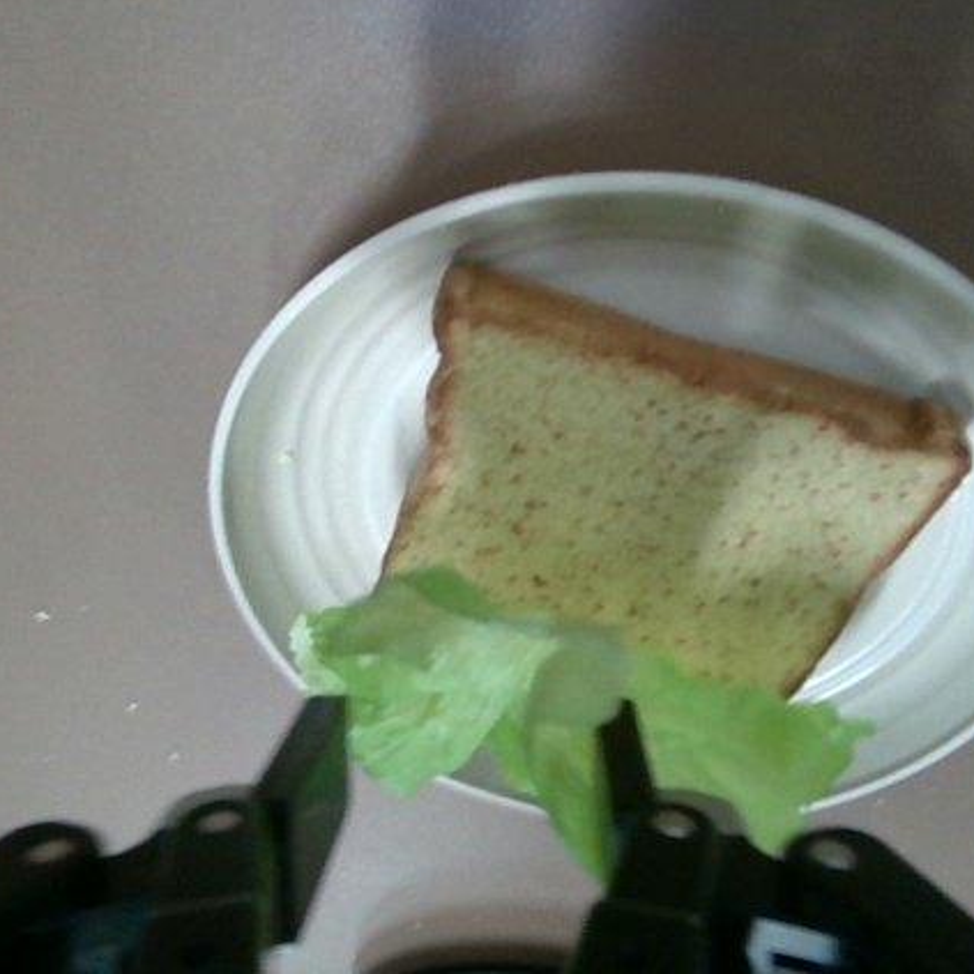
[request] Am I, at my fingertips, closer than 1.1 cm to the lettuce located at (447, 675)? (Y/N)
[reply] N
